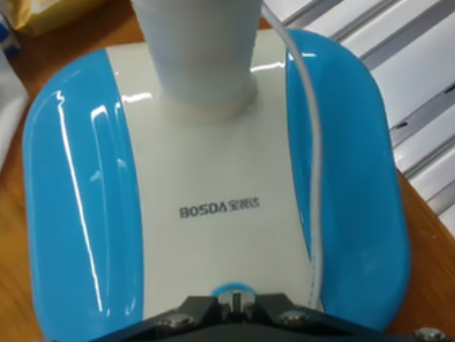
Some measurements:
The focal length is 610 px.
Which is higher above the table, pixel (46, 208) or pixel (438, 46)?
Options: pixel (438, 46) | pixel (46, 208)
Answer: pixel (46, 208)
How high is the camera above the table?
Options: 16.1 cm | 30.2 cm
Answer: 30.2 cm
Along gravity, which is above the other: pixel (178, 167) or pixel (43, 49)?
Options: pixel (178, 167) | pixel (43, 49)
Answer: pixel (178, 167)
